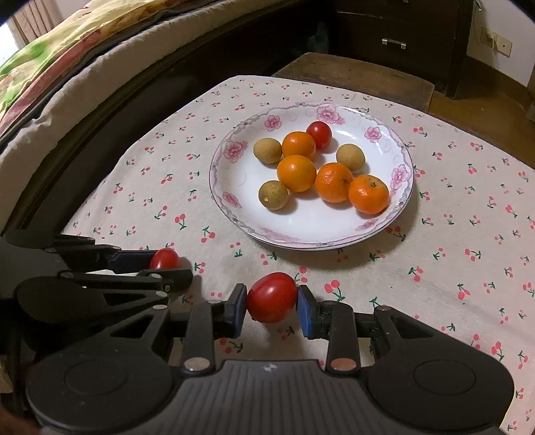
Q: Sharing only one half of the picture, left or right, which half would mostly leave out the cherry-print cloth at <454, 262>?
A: left
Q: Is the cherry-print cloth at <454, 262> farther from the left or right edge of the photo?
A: left
